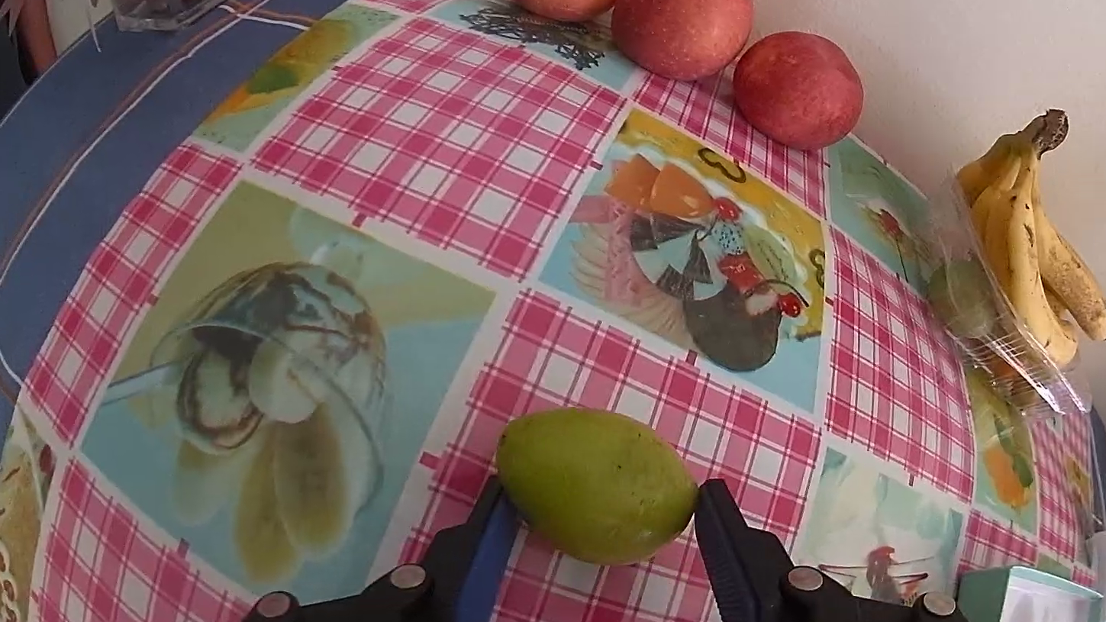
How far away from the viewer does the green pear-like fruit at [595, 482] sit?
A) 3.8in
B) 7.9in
A
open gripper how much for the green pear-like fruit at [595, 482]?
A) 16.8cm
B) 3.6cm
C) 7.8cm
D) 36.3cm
B
